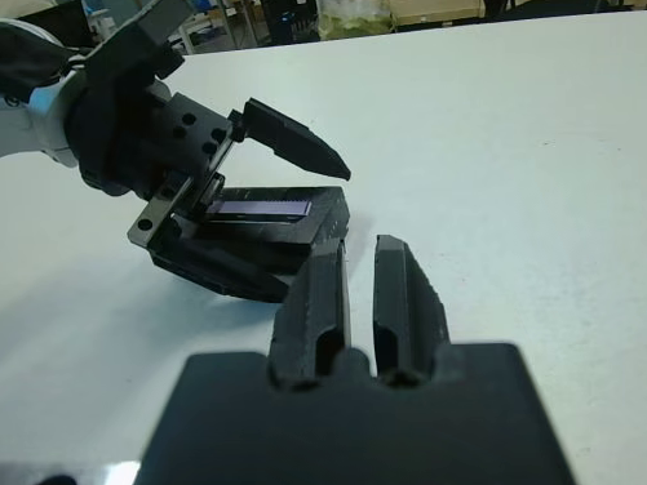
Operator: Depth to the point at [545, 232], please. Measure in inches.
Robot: 8.2
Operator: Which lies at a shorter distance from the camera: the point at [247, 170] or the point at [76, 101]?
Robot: point at [76, 101]
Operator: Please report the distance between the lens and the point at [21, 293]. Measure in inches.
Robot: 11.0
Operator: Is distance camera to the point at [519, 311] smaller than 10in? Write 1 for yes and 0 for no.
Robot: 1
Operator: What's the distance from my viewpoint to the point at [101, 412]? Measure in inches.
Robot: 7.2
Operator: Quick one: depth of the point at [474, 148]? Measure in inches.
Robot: 11.9
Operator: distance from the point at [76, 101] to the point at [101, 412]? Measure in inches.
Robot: 6.0
